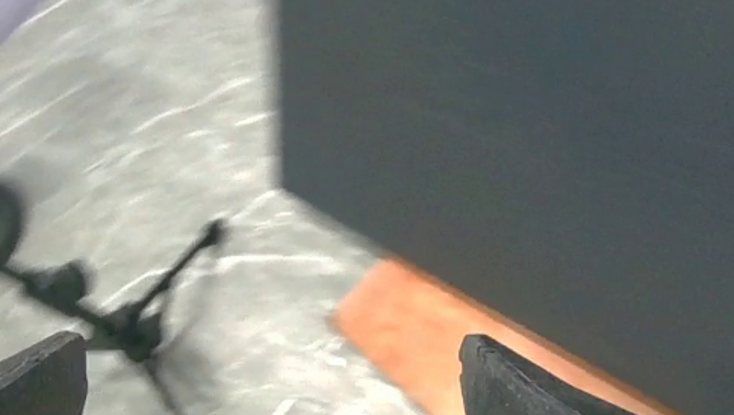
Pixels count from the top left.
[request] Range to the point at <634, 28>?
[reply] I'd say 11.1 in.
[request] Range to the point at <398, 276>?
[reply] I'd say 18.3 in.
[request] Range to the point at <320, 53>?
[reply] I'd say 15.5 in.
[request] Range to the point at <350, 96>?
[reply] I'd say 15.7 in.
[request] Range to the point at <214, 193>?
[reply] I'd say 21.3 in.
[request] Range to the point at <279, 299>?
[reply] I'd say 19.2 in.
